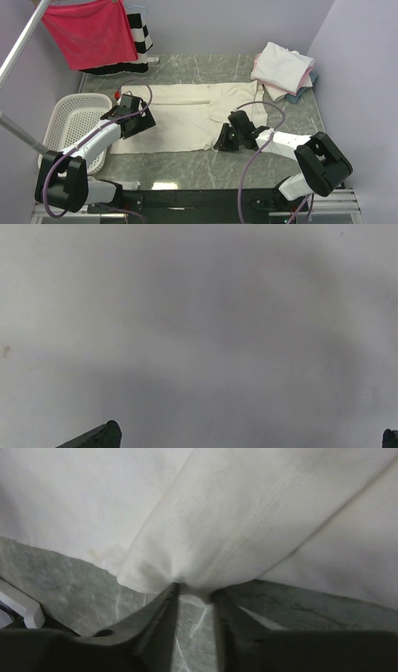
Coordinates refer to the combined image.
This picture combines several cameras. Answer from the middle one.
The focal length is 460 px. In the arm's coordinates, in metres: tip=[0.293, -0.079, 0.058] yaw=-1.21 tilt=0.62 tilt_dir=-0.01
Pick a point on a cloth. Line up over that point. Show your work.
Cloth: at (269, 276)
Where the gripper would land: (226, 393)
Gap right in the image ≈ 0.017 m
Gap up in the image ≈ 0.048 m
Image right, in the arm's axes = (cos(yaw), sin(yaw)) = (cos(-1.21), sin(-1.21)) = (0.353, -0.936)
Image up, in the arm's axes = (-sin(yaw), cos(yaw)) = (0.936, 0.353)
Move = gap right × image right + gap up × image up = 0.017 × (0.353, -0.936) + 0.048 × (0.936, 0.353) = (0.051, 0.001) m
New position = tip + move = (0.293, -0.079) + (0.051, 0.001) = (0.344, -0.078) m
Distance to move = √(0.051² + 0.001²) = 0.051 m
Lined up to begin with (within 0.02 m)? 0.051 ≥ 0.02, so no
